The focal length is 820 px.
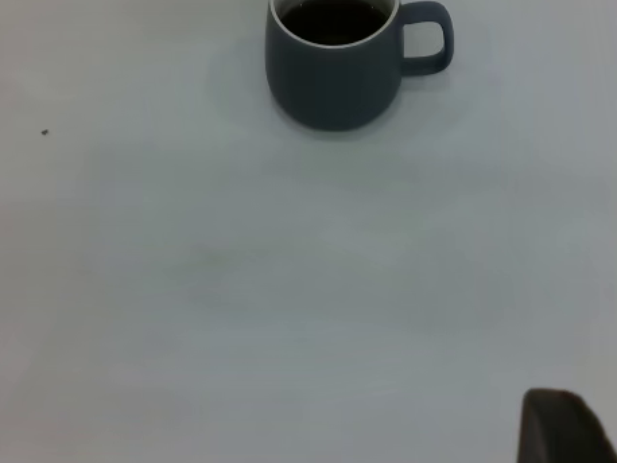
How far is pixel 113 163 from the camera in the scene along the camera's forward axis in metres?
0.562

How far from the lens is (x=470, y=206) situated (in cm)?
54.7

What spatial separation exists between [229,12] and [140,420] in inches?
12.60

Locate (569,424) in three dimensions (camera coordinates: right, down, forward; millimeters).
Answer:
(35, 26, 110)

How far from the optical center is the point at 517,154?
0.568m

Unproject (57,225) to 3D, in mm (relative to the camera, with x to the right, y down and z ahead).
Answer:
(-164, -4, 538)

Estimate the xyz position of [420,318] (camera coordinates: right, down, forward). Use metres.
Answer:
(0.070, 0.054, 0.508)

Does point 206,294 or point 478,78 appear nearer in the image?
point 206,294

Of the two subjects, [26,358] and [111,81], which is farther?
[111,81]

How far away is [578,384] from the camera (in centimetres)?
48.8

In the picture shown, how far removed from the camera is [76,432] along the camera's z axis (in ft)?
1.548

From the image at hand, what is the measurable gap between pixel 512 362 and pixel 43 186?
0.325 metres

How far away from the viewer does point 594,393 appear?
1.591ft

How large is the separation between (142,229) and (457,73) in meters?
0.256

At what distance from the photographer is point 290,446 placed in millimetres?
469

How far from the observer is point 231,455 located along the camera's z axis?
46.6 centimetres

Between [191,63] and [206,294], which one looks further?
[191,63]

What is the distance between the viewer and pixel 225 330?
50.2 cm

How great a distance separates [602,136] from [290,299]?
0.824ft

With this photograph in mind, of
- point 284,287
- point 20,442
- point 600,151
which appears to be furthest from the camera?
point 600,151

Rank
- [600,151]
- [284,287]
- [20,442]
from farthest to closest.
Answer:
[600,151]
[284,287]
[20,442]

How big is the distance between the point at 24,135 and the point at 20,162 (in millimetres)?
23

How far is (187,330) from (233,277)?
0.044 m
